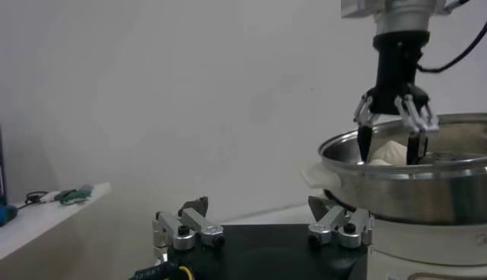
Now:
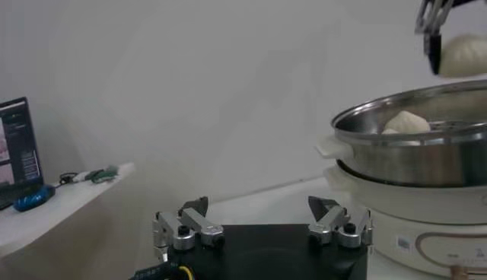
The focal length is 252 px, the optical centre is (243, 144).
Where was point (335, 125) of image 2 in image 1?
[323, 153]
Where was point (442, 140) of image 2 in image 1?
[431, 174]
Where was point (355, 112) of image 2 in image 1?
[343, 139]
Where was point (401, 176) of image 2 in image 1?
[390, 210]
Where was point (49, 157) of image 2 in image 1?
[20, 173]
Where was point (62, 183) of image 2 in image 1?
[27, 203]
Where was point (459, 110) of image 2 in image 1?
[444, 142]
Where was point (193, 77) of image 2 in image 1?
[180, 97]
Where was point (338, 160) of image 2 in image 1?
[326, 190]
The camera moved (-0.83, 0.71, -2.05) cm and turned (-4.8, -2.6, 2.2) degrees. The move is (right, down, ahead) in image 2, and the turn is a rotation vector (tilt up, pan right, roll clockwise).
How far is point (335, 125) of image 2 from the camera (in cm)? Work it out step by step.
Match in image 1: (323, 153)
Lens distortion: small
With the camera's turn undone = (323, 153) rotated by (4.8, 2.6, -2.2) degrees = (336, 128)
Shift in y = 128 − 125 = 3 px, too small to triangulate
Depth ≈ 45.8 cm
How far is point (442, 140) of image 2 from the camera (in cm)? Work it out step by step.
Match in image 1: (431, 174)
Lens distortion: small
With the camera's turn undone = (431, 174) rotated by (4.8, 2.6, -2.2) degrees = (449, 146)
Shift in x = 449 − 442 = 7 px, too small to triangulate
Depth ≈ 28.6 cm
